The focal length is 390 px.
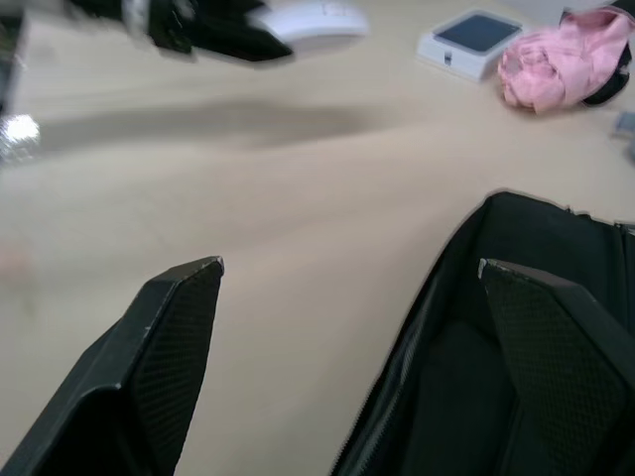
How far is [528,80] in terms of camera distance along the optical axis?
0.404 m

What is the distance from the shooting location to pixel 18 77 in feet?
1.213

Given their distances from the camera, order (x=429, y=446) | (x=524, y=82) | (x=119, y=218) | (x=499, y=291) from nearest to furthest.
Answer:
(x=499, y=291) < (x=429, y=446) < (x=119, y=218) < (x=524, y=82)

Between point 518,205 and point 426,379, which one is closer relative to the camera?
point 426,379

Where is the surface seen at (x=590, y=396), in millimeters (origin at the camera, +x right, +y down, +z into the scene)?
(44, 26, 62)

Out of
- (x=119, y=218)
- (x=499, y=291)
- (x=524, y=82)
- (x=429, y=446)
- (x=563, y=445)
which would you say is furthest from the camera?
(x=524, y=82)

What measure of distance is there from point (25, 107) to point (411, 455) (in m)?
0.395

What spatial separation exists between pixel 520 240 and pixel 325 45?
0.202 meters

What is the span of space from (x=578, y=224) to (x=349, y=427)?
0.637ft

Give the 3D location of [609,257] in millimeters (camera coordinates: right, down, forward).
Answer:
(175, 13, 232)

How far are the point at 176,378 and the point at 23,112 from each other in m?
0.367

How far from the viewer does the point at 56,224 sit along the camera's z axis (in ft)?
0.811

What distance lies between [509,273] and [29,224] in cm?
27.6

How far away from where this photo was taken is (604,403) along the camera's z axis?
0.059m

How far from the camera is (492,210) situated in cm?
25.1

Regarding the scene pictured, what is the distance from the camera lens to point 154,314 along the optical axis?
0.066 metres

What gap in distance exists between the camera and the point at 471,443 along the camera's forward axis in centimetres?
15.4

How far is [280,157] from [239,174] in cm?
4.0

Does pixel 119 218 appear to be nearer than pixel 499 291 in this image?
No

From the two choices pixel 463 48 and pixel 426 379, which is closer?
pixel 426 379

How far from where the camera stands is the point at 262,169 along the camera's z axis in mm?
309

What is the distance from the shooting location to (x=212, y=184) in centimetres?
28.9

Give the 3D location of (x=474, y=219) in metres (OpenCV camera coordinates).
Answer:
(0.100, -0.011, 0.248)
